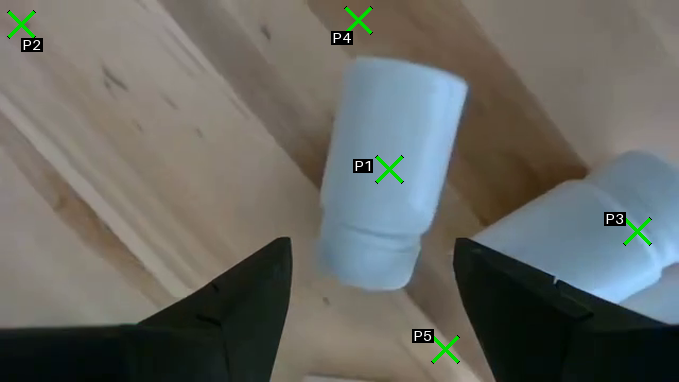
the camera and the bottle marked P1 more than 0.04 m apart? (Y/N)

Y

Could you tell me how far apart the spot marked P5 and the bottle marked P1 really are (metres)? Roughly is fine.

0.09 m

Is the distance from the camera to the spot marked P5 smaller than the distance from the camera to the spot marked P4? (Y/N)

N

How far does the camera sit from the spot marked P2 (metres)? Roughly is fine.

0.14 m

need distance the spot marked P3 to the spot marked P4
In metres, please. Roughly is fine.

0.11 m

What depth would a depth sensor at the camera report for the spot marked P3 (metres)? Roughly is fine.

0.10 m

